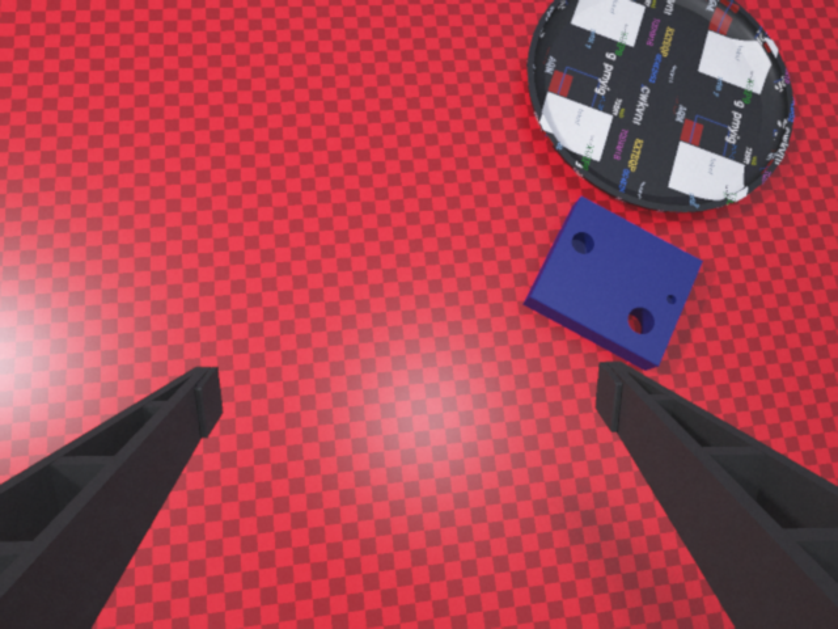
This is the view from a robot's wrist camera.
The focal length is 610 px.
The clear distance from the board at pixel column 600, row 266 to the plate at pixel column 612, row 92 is 1.2 cm.
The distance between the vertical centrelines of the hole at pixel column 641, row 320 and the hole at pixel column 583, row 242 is 5.1 cm.
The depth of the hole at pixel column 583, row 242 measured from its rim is 1.1 cm.
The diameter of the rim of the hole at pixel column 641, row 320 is 1.5 cm.
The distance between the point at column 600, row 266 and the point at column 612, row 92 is 11.9 cm.
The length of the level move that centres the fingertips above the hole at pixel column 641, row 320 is 14.5 cm.
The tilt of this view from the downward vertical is 15 deg.
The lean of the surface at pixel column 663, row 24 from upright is 90 deg.
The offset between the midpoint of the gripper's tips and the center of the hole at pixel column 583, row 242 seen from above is 14.3 cm.
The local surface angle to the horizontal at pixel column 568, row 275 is 0 deg.
